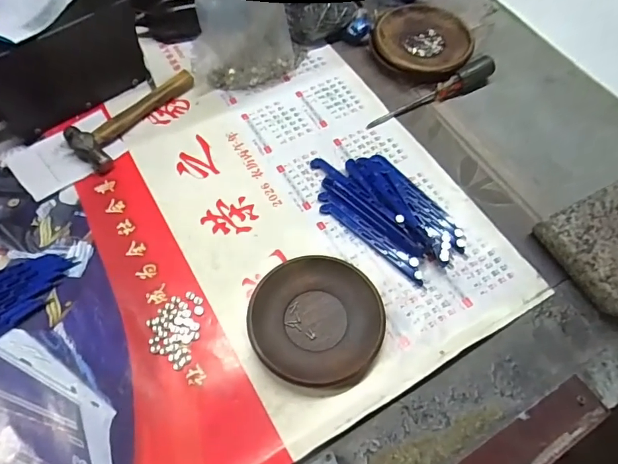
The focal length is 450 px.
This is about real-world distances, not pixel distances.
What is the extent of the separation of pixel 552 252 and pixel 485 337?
0.361 feet

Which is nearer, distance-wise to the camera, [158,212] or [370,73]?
[158,212]

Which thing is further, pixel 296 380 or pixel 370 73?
pixel 370 73

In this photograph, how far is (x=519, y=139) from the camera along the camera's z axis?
522mm

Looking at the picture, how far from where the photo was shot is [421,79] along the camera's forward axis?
551 millimetres

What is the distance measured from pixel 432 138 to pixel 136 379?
0.392 meters

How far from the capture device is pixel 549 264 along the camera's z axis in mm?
438

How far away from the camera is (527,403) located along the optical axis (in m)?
0.370

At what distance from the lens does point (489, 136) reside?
521mm

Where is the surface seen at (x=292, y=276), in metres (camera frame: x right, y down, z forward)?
(-0.016, 0.040, 0.407)

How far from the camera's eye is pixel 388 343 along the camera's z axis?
388 millimetres

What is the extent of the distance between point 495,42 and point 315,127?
27.6 centimetres

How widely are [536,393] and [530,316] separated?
0.068m

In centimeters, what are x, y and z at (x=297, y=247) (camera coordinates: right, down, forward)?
(-1.1, 1.5, 43.6)

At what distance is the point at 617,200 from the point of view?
0.448 m

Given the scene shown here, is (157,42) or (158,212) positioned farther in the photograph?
(157,42)

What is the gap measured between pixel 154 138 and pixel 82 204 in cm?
10.6

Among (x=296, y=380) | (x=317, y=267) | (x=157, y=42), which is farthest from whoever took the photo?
(x=157, y=42)

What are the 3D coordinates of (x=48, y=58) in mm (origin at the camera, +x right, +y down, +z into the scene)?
(-271, -180, 464)

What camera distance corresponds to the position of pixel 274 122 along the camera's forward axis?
0.508 m

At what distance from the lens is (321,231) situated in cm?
44.5

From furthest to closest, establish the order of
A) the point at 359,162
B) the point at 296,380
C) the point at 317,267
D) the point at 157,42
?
the point at 157,42
the point at 359,162
the point at 317,267
the point at 296,380

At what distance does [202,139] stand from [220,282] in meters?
0.174
